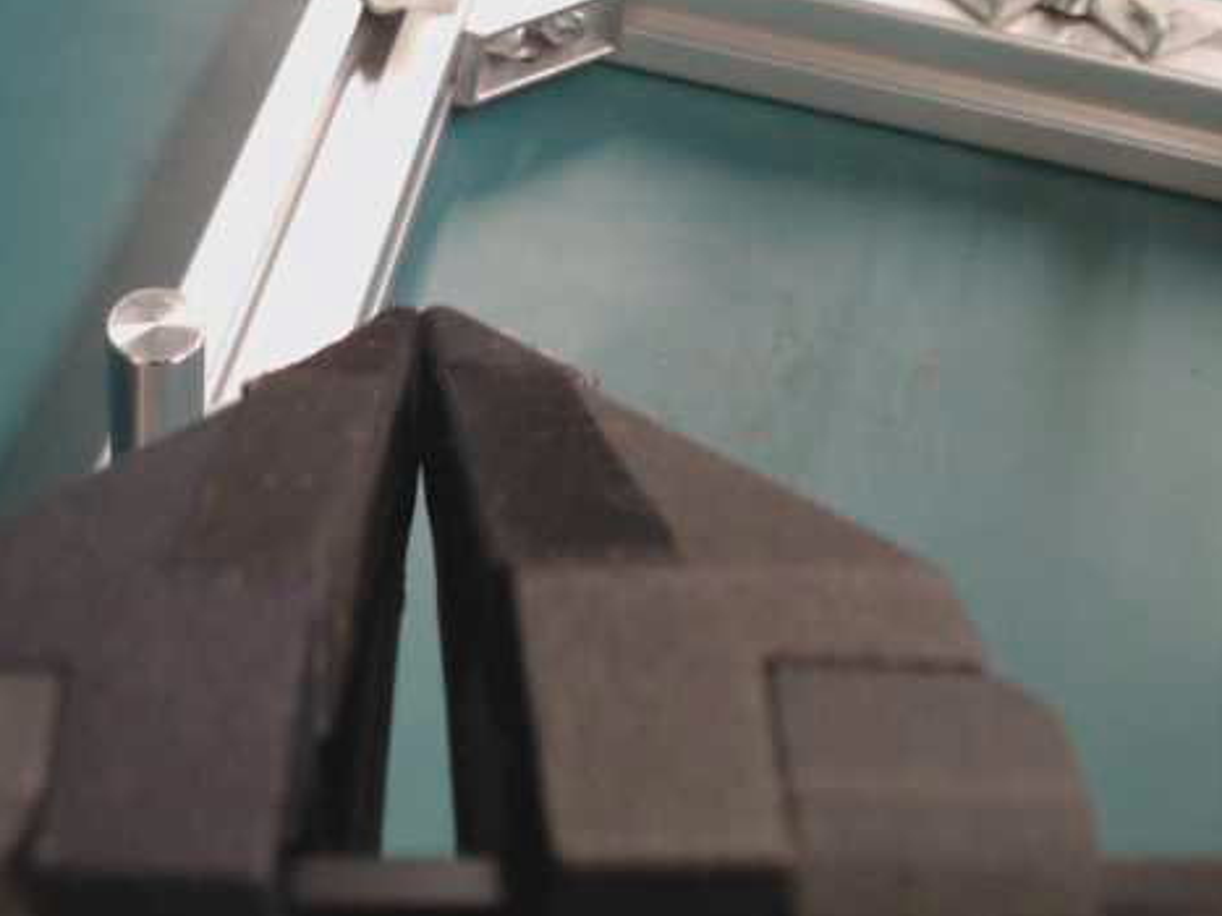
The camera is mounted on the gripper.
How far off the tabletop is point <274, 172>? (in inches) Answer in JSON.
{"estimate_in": 1.1}
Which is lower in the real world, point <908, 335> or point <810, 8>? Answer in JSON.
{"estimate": "point <908, 335>"}
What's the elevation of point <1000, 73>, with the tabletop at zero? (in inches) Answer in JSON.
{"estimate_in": 0.7}
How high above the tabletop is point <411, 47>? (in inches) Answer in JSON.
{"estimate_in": 1.1}
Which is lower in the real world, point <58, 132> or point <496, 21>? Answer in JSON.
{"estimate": "point <58, 132>"}
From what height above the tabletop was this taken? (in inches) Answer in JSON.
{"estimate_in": 9.1}
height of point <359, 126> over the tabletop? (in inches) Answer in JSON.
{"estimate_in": 1.0}
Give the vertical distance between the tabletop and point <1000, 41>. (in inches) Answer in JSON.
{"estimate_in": 1.1}
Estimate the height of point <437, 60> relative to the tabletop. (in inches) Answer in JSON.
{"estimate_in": 1.1}
